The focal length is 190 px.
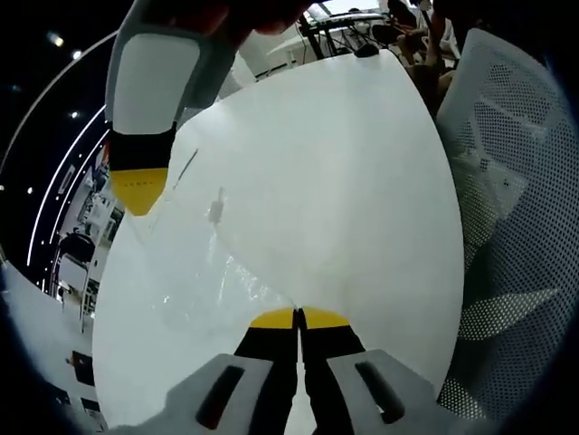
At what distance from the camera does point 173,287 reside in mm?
253

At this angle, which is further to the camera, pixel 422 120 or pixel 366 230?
pixel 422 120

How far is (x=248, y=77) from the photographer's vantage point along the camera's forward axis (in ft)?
11.239

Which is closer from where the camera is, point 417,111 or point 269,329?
point 269,329

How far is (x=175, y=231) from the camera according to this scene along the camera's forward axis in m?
0.328

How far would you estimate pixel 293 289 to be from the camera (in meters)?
0.174

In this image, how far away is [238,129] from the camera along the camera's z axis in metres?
0.436

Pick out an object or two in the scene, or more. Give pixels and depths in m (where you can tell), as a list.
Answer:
- white mesh chair (516, 227)
- clear plastic zip bag (212, 258)
- white table (363, 180): 0.202 m

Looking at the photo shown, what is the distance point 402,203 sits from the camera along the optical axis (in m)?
0.168

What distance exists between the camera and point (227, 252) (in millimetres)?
237

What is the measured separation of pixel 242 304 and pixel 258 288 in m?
0.028

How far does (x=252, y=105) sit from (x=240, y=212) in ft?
1.350

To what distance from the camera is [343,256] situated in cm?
17.0

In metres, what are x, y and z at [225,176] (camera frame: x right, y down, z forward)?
(-0.127, -0.078, 0.335)

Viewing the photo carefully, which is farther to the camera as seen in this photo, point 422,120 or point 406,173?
point 422,120

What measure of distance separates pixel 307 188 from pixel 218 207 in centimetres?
15.4

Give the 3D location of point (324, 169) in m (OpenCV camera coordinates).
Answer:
(0.038, -0.062, 0.236)

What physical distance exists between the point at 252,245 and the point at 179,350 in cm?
19.6
